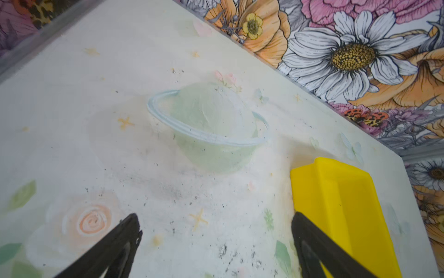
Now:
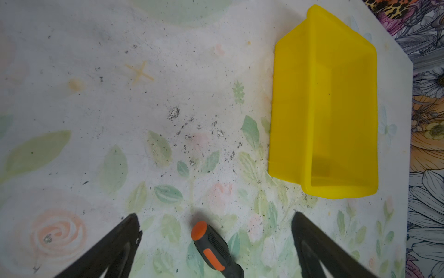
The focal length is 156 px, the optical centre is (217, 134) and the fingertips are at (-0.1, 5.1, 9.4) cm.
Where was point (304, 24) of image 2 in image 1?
[313, 166]
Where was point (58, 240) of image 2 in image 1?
out of view
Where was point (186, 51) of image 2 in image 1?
[229, 192]
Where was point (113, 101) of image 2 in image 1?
[180, 249]
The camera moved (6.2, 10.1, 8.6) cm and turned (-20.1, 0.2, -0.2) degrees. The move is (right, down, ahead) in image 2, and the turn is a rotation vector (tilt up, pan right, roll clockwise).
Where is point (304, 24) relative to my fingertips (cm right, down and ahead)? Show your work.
In image 1: (313, 166)
Lens distortion: small, but non-square pixels can throw off triangulation
Estimated depth ≈ 21.9 cm
Right of the camera ≈ 12.3 cm
Down from the camera ≈ -14.4 cm
From the fingertips = (right, down, depth) - fingertips = (12.3, -14.4, 21.9) - (-0.1, 5.1, 9.4) = (12.4, -19.5, 12.5) cm
Between the fingers? no
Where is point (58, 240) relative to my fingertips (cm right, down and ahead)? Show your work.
In image 1: out of view, so can't triangulate
Estimated depth ≈ 14.9 cm
Right of the camera ≈ -15.2 cm
Down from the camera ≈ 9.5 cm
From the fingertips = (right, down, depth) - fingertips = (-15.2, 9.5, 14.9) - (-0.1, 5.1, 9.4) = (-15.1, 4.4, 5.5) cm
Between the fingers? no
